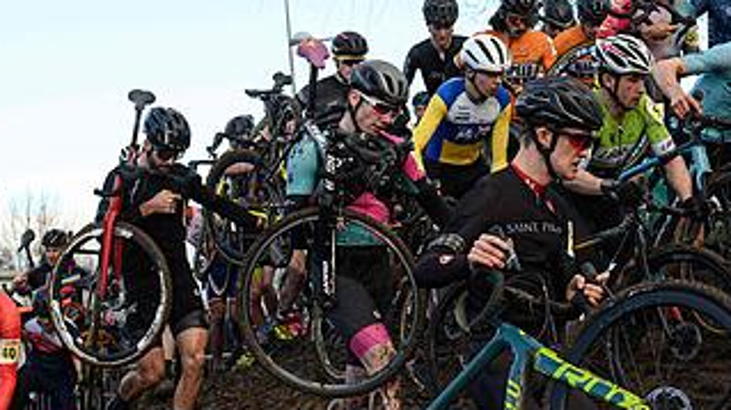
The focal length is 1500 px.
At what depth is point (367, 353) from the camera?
802 cm

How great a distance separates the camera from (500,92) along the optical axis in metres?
8.76

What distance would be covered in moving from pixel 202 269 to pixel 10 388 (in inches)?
148

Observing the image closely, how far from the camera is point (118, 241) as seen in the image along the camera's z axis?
31.9ft

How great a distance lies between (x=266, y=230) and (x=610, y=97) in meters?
2.06

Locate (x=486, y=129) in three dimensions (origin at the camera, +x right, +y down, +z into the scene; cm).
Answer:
(70, -43, 862)

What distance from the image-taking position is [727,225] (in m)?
8.74

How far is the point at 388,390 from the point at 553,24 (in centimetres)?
411

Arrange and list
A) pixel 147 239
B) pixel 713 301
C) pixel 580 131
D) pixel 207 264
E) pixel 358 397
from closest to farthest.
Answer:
pixel 713 301
pixel 580 131
pixel 358 397
pixel 147 239
pixel 207 264

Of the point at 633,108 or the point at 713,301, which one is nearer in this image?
the point at 713,301

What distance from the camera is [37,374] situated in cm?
1293

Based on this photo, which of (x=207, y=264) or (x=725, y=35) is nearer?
(x=725, y=35)

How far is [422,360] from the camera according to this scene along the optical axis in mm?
8660

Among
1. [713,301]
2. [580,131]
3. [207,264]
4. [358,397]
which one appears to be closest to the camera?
[713,301]

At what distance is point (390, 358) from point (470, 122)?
1.49 m

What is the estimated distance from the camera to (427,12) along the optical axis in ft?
34.6

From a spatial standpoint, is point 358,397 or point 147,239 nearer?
point 358,397

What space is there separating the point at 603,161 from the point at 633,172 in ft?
1.63

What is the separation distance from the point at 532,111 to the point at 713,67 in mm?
3244

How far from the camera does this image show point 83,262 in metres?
10.1

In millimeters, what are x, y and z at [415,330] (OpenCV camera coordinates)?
(261, 657, 7832)

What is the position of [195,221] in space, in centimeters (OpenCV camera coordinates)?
(-150, 15, 1367)

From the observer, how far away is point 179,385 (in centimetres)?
1019
